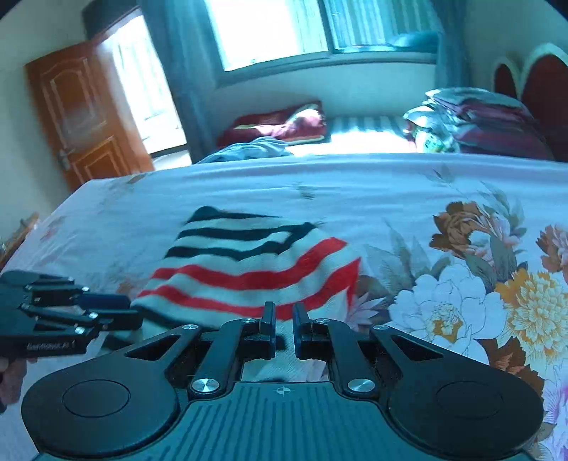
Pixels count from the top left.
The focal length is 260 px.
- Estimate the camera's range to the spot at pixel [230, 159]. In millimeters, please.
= 878
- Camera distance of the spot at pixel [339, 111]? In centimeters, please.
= 166.5
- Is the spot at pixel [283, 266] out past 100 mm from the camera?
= yep
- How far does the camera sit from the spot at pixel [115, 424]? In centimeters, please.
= 3.7
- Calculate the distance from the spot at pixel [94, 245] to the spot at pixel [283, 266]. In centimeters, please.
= 45.2
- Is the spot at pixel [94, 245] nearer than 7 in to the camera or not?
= nope
